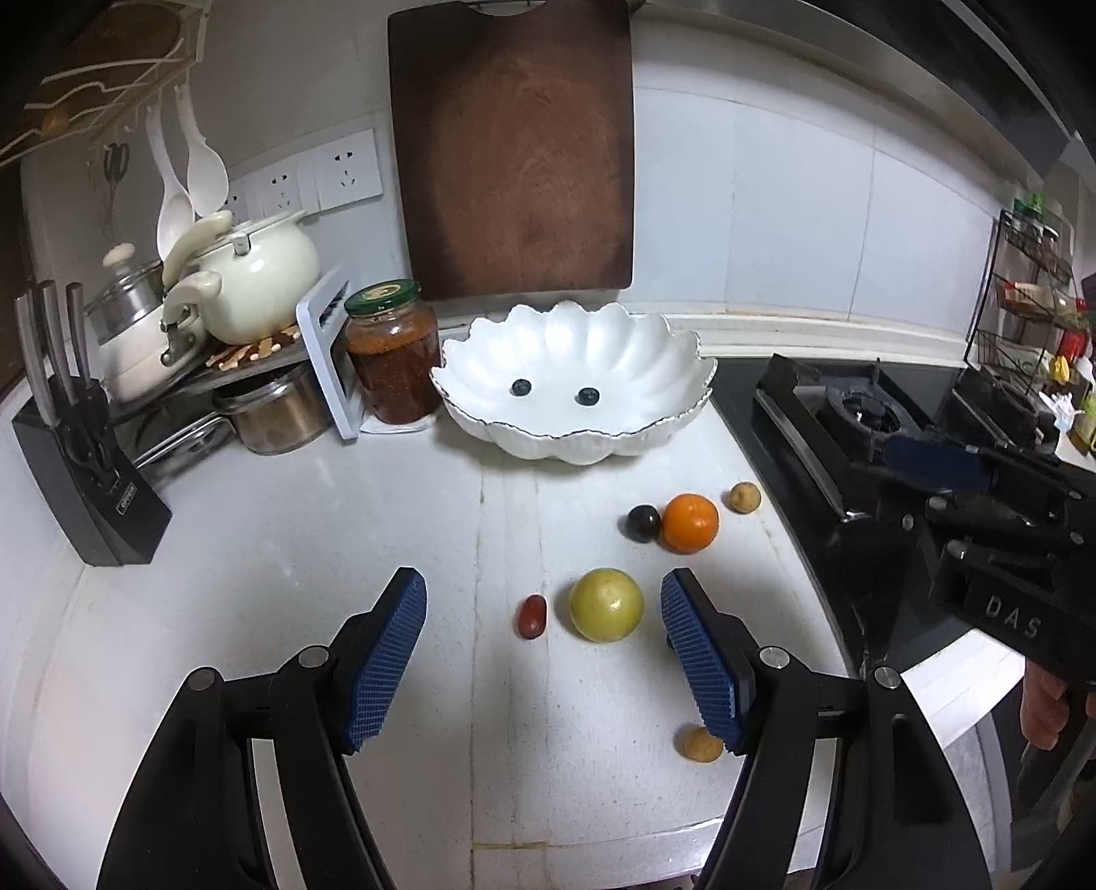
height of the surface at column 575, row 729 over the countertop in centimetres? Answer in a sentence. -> Relative to the countertop, the height of the surface at column 575, row 729 is 0.0 centimetres.
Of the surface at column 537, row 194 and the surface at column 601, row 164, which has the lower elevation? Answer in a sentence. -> Of the surface at column 537, row 194 and the surface at column 601, row 164, the surface at column 537, row 194 is lower.
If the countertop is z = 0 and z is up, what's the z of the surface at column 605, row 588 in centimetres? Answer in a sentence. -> The surface at column 605, row 588 is 4.3 centimetres above the countertop.
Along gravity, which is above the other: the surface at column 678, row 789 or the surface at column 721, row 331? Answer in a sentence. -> Of the surface at column 678, row 789 and the surface at column 721, row 331, the surface at column 721, row 331 is higher.
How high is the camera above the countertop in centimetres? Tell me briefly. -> The lens's height over the countertop is 26.2 centimetres.
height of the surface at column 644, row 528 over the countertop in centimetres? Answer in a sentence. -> Measured up from the countertop, the surface at column 644, row 528 is at 1.6 centimetres.
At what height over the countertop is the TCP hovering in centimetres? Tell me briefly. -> The fingertips are 14.8 centimetres off the countertop.
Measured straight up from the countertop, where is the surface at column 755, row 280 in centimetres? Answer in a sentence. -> The surface at column 755, row 280 is 9.9 centimetres above the countertop.
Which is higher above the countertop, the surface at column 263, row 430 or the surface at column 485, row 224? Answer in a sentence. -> The one that's higher is the surface at column 485, row 224.
